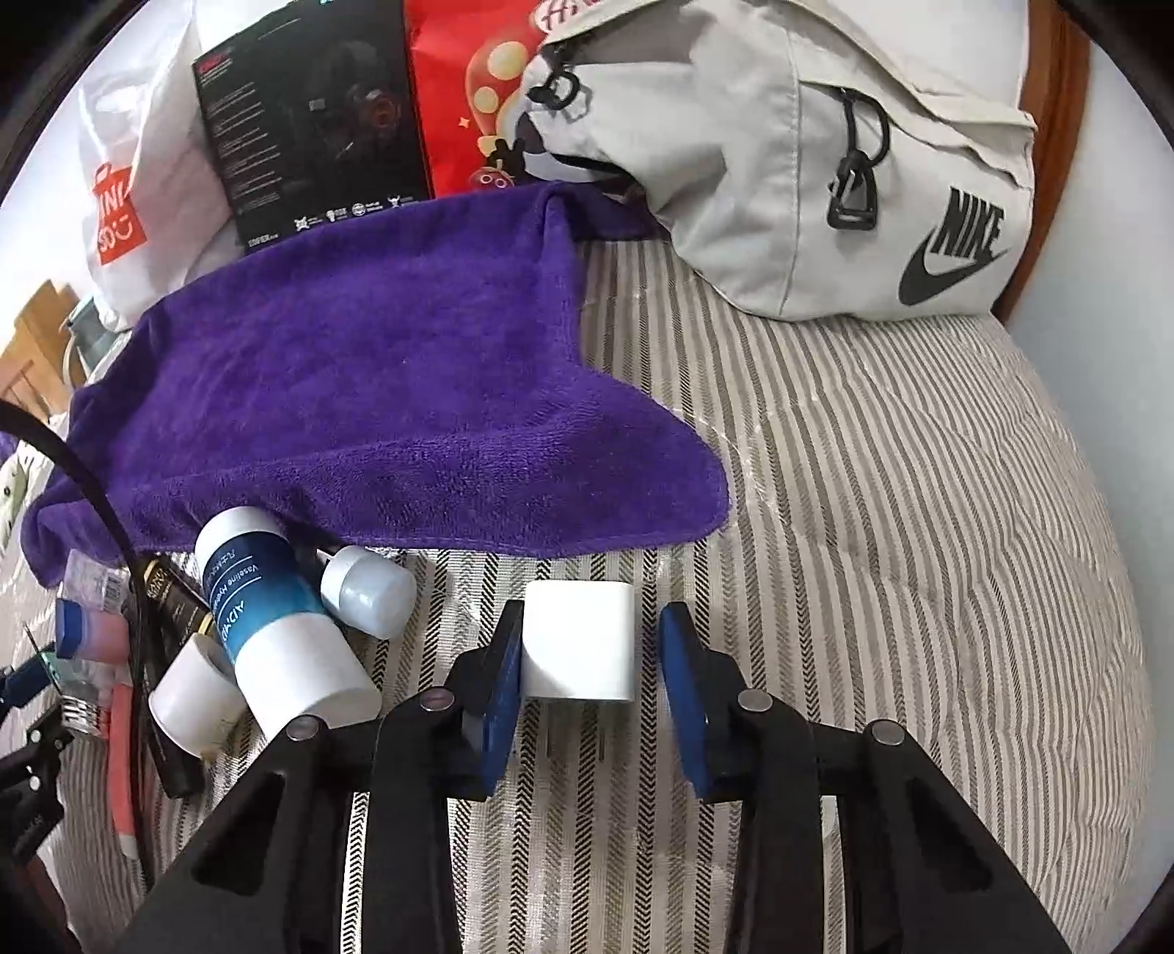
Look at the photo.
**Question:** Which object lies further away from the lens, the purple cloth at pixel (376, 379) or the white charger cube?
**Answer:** The purple cloth.

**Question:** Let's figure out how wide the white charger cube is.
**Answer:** 26 mm.

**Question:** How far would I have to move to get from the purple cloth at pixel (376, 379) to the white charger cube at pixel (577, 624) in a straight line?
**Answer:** 144 mm.

